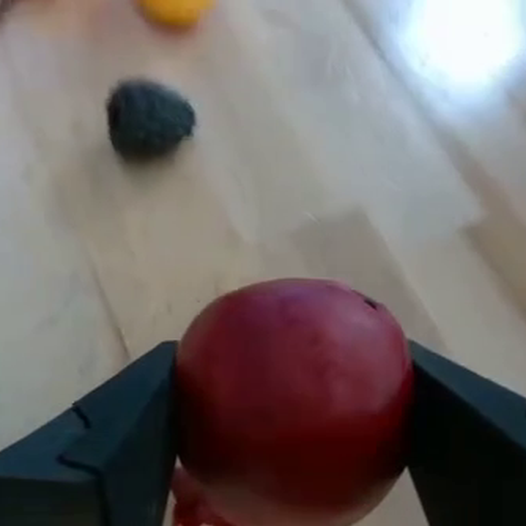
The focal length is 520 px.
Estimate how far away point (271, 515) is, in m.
0.08
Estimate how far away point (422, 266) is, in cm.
16.6
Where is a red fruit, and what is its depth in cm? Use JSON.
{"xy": [293, 361], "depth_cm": 7.9}
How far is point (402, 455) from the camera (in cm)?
8.6
